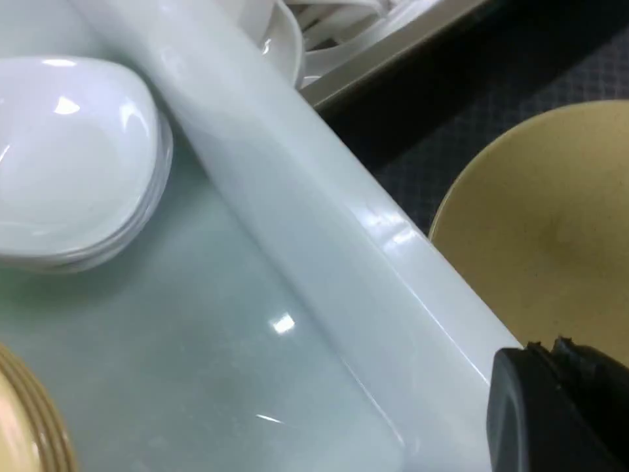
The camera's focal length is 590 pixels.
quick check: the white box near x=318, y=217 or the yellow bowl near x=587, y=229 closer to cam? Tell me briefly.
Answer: The white box sits closer.
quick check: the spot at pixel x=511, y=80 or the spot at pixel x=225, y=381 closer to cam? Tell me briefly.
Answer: The spot at pixel x=225, y=381 sits closer.
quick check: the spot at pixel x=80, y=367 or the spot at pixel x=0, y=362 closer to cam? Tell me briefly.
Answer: The spot at pixel x=0, y=362 sits closer.
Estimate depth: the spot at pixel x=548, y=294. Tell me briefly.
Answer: 35 centimeters or so.
